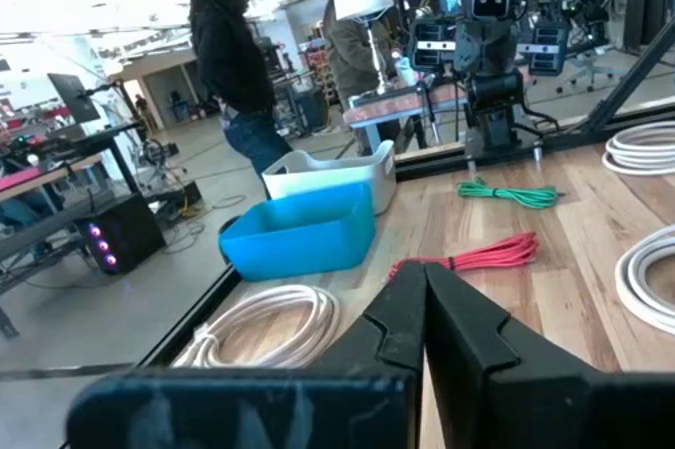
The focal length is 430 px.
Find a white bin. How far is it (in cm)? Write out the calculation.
Location: (312, 175)
Edge pixels: (268, 190), (394, 175)
Span in the image = √((394 - 268)² + (190 - 175)²) = 127 px
Real span ≈ 20.2 cm
Depth = focal length × real span / span in the image = 430 × 20.2 / 127 = 68.4 cm
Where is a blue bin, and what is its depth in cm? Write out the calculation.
Location: (304, 235)
Edge pixels: (224, 249), (373, 221)
Span in the image = √((373 - 224)² + (249 - 221)²) = 152 px
Real span ≈ 19.3 cm
Depth = focal length × real span / span in the image = 430 × 19.3 / 152 = 54.6 cm
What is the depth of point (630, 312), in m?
0.339
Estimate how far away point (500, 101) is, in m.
0.698
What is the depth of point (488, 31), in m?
0.514
